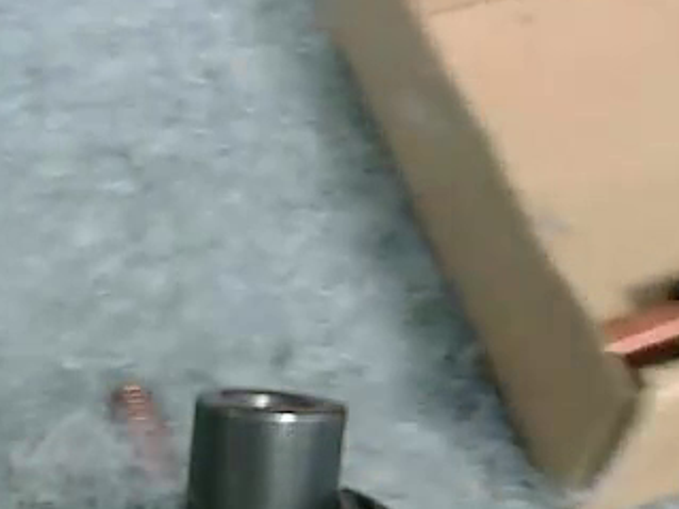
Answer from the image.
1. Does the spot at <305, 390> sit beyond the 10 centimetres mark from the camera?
Yes
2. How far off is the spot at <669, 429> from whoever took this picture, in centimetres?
Around 15.6 centimetres
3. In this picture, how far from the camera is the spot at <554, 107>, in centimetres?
Around 25.2 centimetres
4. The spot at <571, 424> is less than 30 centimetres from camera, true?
Yes
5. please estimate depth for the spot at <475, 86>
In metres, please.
Around 0.256 metres
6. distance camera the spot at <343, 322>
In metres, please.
Around 0.211 metres
